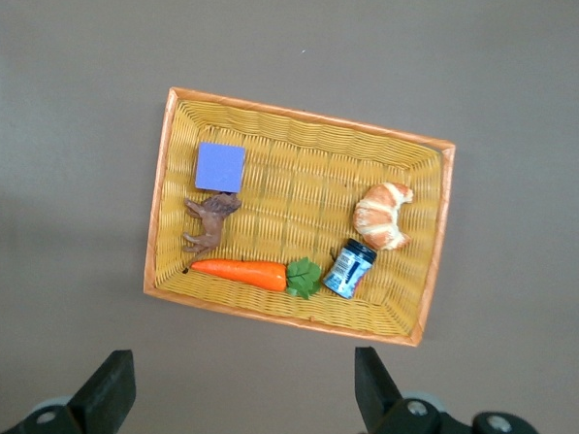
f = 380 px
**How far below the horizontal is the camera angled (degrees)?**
86 deg.

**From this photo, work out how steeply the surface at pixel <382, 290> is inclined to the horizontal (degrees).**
9 deg.

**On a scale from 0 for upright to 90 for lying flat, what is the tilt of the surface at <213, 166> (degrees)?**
87 deg.

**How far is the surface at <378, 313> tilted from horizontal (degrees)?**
59 deg.

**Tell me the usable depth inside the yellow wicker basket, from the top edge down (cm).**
7.0 centimetres.

